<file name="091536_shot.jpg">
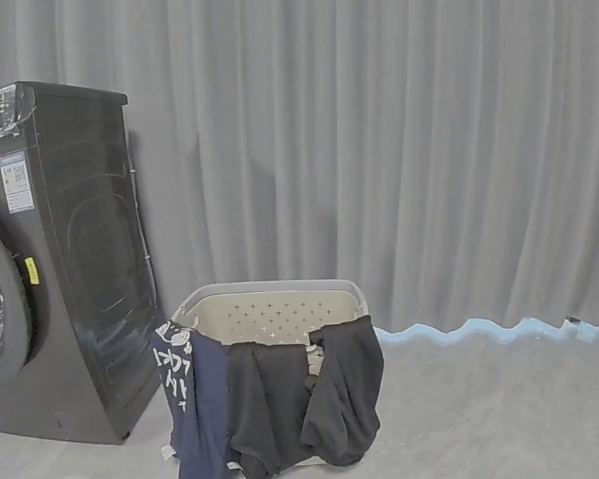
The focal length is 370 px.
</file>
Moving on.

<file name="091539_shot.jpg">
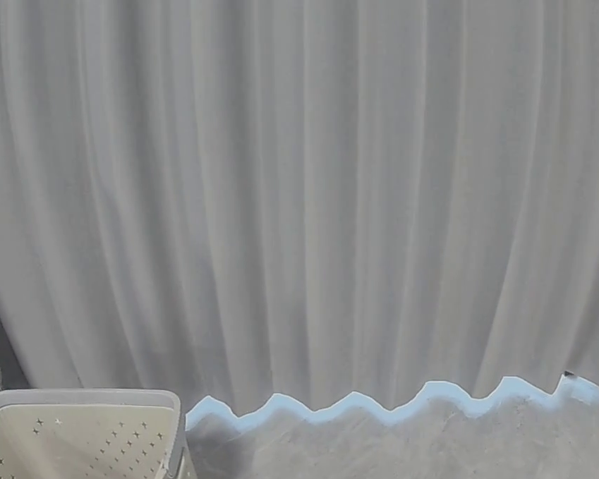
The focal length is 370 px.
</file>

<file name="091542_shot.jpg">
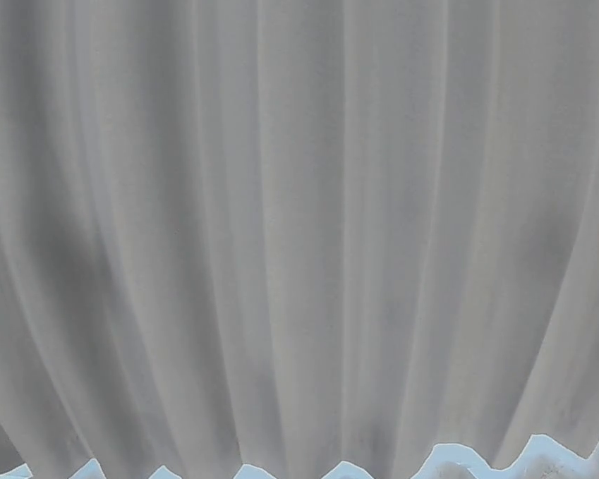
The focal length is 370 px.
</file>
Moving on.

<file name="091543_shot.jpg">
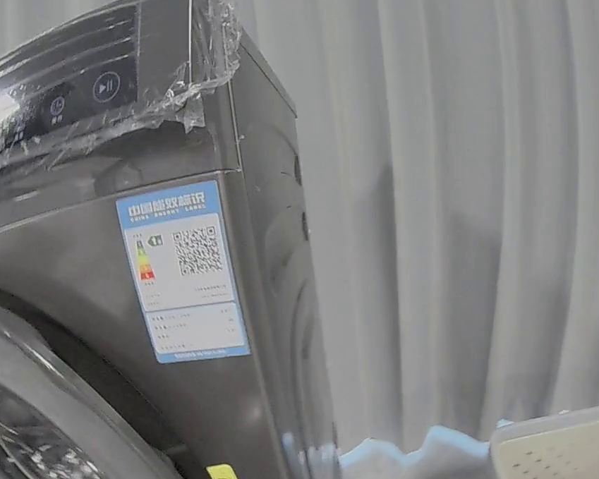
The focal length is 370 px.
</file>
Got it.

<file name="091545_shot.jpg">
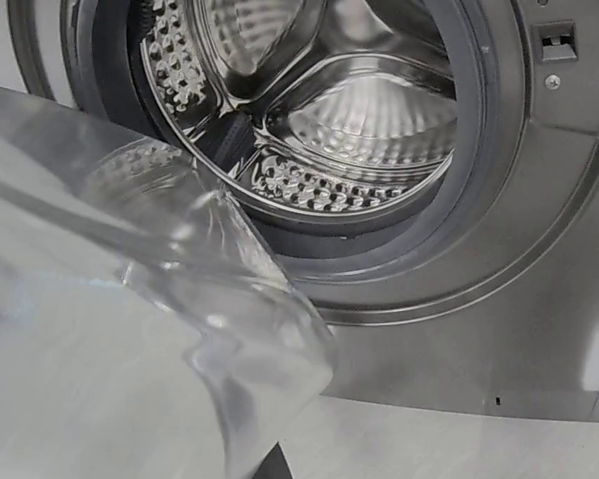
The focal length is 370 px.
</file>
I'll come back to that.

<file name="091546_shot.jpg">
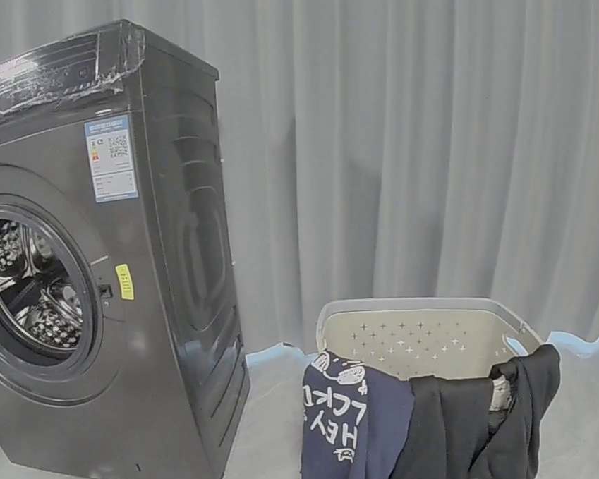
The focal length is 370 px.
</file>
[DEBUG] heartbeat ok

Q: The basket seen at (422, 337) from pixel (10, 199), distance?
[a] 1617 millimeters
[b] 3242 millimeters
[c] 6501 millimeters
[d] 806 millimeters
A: d
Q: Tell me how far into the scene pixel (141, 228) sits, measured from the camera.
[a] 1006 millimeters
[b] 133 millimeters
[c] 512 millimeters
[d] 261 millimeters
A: c
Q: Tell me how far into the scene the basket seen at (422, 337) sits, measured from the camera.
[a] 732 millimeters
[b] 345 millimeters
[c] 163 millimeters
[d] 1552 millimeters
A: a
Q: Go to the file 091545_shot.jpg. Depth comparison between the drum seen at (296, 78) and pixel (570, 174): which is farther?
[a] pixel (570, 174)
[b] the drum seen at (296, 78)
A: b
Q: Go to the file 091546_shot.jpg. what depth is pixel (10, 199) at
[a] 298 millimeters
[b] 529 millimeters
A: b
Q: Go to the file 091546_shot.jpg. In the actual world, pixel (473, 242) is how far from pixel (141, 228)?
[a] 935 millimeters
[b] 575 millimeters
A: a
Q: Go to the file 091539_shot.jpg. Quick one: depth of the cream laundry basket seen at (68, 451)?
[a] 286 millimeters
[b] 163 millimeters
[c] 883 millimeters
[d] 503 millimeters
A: d
